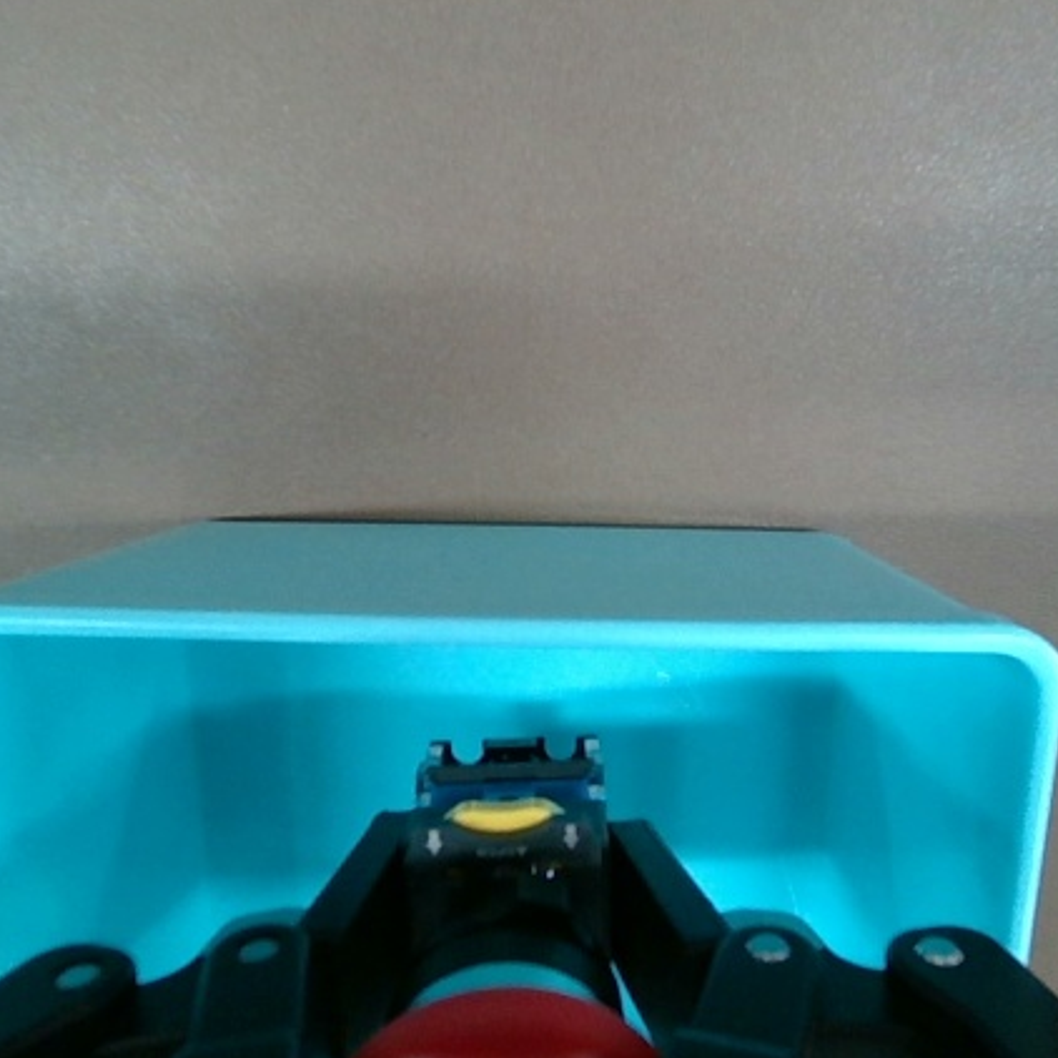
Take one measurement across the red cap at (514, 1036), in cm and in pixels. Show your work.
Actual size ≈ 2.7 cm
Edge pixels: (374, 1036), (640, 1036)
Size in the image = 640 − 374 = 266 px
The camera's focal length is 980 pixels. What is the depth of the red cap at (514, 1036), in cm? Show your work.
Distance from the camera = focal length × actual size ÷ size in the image = 980 × 2.7 ÷ 266 = 9.9 cm
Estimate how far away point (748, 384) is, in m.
0.175
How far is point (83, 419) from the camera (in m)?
0.177
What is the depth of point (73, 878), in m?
0.151
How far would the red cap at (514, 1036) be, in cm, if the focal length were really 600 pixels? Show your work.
Distance from the camera = focal length × actual size ÷ size in the image = 600 × 2.7 ÷ 266 = 6.1 cm
